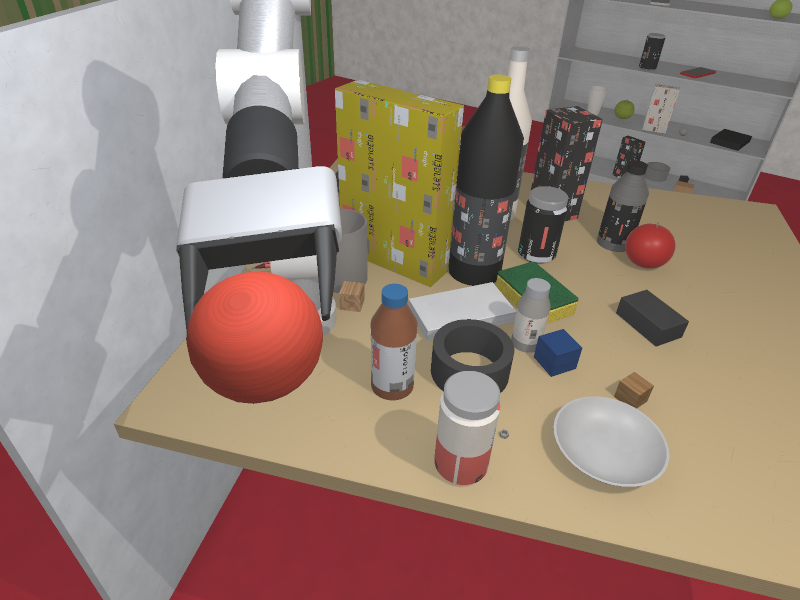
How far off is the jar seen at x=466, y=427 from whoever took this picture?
~21.3 inches
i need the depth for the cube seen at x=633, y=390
~26.9 inches
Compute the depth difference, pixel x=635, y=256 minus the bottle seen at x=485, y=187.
~5.3 inches
